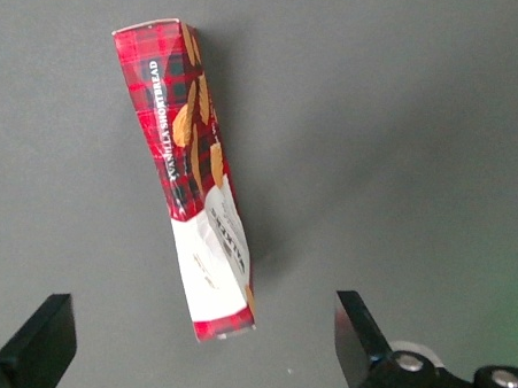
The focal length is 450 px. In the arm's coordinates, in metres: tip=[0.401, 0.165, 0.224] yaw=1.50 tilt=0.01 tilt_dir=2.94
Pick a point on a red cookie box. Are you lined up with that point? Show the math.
Red cookie box: pixel (190, 183)
Where the gripper would land: (216, 184)
Offset right in the image ≈ -0.015 m
Offset up in the image ≈ 0.016 m
Image right, in the arm's axes = (cos(yaw), sin(yaw)) = (cos(1.50), sin(1.50)) = (0.071, 0.997)
Image up, in the arm's axes = (-sin(yaw), cos(yaw)) = (-0.997, 0.071)
Move = offset right · image right + offset up · image up = -0.015 · (0.071, 0.997) + 0.016 · (-0.997, 0.071) = (-0.017, -0.014) m
Goal = tip + move = (0.401, 0.165) + (-0.017, -0.014) = (0.384, 0.151) m
Length of the move = √((-0.017)² + (-0.014)²) = 0.022 m
Lined up (within 0.02 m)? 0.022 ≥ 0.02, so no
